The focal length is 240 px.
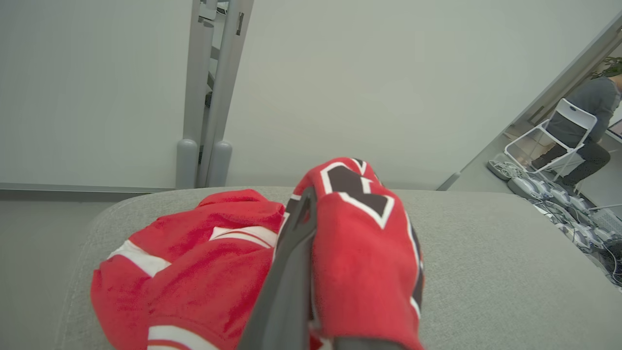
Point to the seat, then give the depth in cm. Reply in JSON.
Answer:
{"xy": [495, 253], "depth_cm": 44.9}

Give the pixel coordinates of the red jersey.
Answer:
[365, 253]

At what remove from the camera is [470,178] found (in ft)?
5.795

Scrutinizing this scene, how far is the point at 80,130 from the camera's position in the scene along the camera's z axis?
0.456 metres

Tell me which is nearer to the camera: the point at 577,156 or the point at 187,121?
the point at 187,121

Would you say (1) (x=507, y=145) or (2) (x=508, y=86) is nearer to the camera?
(2) (x=508, y=86)

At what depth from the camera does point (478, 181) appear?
5.916 ft

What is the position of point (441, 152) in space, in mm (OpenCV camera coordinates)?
(483, -149, 879)

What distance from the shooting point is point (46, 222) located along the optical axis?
53.5cm

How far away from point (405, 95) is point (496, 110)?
413 mm

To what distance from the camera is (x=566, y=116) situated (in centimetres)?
214.9

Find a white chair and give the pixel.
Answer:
(578, 131)

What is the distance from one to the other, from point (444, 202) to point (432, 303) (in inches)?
12.24

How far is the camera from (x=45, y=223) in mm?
533

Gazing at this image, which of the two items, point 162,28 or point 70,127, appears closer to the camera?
point 162,28

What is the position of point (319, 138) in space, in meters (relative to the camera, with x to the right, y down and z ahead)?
(0.023, -0.150, 0.662)

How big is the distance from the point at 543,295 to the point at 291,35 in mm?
666

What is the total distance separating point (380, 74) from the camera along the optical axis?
0.573 metres

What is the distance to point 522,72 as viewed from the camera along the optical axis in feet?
2.277

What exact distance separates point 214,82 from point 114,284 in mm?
442

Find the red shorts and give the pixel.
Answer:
[195, 258]
